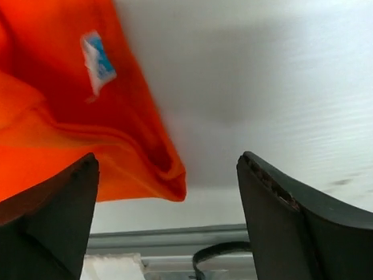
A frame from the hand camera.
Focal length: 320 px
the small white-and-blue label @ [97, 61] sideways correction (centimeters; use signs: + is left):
3.2
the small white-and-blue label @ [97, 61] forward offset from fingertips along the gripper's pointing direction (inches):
1.2
